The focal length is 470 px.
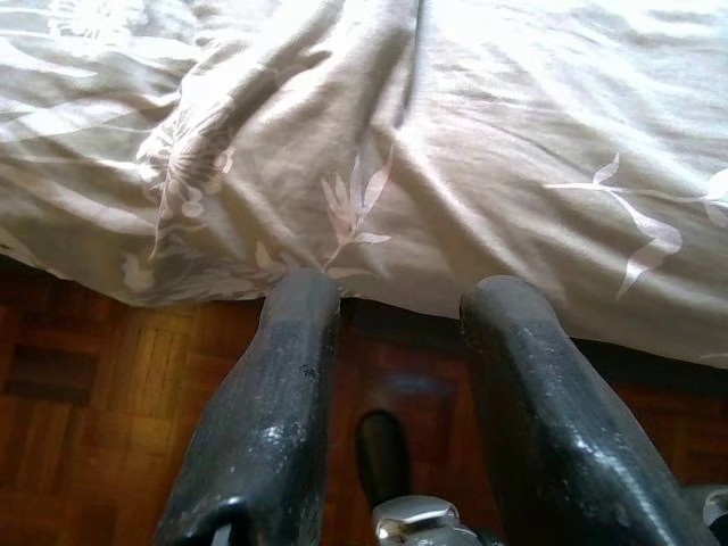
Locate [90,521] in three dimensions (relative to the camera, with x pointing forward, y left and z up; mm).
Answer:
(676, 409, -371)

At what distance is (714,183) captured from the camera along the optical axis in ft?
0.884

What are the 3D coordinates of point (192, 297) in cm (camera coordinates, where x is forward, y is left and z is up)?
(36.7, 13.9, -2.0)

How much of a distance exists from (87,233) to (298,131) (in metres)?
0.156

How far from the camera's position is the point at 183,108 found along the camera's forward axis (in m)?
0.270

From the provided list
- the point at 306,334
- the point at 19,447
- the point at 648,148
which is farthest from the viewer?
the point at 19,447

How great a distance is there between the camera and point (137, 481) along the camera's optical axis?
26.80 inches

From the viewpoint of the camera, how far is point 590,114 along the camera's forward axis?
276mm

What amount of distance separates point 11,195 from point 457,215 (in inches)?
10.88

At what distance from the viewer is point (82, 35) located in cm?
27.7

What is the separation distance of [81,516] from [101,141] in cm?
65.4

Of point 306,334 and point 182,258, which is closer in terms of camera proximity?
point 306,334

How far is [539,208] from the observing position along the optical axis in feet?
0.896

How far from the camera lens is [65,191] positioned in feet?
0.922

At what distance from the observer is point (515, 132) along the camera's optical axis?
0.274 metres

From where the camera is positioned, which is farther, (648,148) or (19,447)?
(19,447)

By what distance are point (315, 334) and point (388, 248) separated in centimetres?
21.6

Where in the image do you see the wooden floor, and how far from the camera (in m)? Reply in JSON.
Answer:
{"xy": [80, 397], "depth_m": 0.695}
